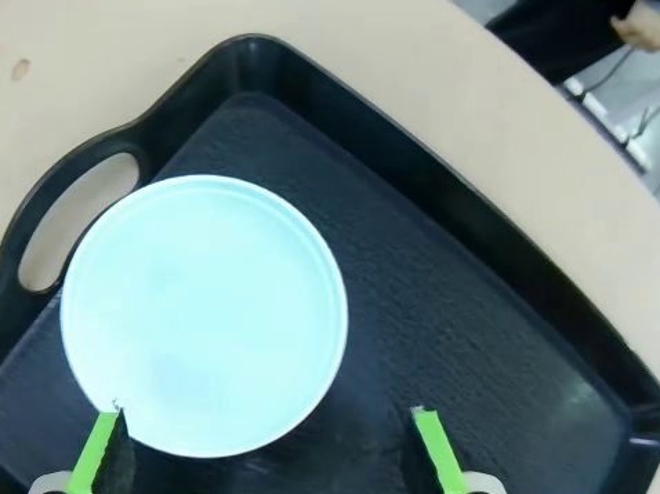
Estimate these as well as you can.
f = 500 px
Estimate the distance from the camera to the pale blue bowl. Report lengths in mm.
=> 191 millimeters
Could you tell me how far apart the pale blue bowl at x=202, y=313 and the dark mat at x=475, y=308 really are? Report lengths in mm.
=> 165 millimeters
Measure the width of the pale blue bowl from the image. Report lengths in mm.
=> 113 millimeters
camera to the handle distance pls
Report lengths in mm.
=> 248 millimeters
